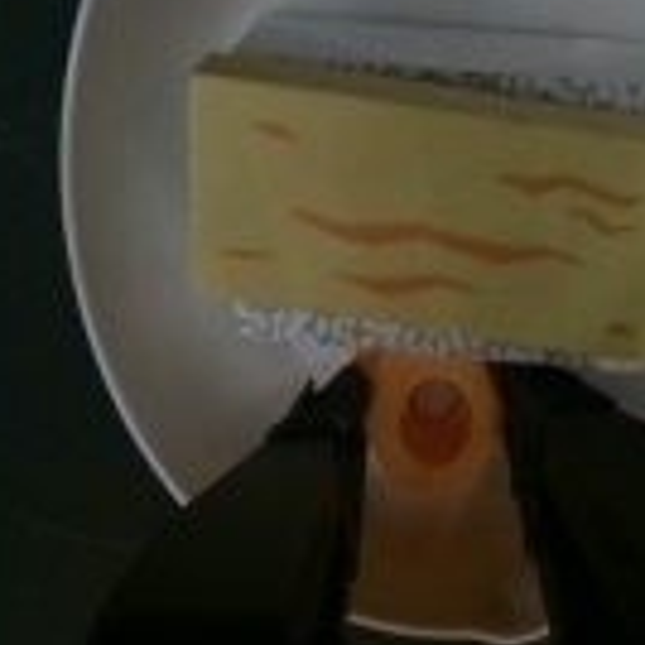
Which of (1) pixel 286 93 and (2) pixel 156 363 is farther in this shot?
(2) pixel 156 363

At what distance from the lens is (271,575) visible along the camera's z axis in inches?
3.18

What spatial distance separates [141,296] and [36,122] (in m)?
0.036

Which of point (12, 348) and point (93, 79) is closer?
point (93, 79)

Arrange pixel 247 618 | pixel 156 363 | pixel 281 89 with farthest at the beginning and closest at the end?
pixel 156 363, pixel 281 89, pixel 247 618

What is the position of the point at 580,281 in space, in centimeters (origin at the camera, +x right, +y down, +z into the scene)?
(3.6, -0.4, 10.4)

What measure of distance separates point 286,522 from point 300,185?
0.035 metres

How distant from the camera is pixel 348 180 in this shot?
0.103 meters

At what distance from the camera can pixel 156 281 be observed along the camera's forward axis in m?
0.136

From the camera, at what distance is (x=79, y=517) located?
0.617ft

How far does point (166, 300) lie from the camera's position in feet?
0.451

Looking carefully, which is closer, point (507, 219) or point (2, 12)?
point (507, 219)

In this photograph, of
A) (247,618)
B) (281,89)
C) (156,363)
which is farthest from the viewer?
(156,363)

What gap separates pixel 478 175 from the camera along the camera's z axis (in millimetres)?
100

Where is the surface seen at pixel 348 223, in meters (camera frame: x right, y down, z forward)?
(0.004, -0.010, 0.106)

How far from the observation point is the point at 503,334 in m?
0.109

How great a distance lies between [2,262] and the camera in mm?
161

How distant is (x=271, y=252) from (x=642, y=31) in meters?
0.066

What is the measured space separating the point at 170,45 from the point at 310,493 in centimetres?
6.1

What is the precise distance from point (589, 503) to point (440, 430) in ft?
0.153

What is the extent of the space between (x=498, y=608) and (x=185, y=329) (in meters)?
0.070

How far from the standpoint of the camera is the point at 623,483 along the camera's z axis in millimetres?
90

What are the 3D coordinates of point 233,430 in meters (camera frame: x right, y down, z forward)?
(-0.017, 0.015, 0.146)
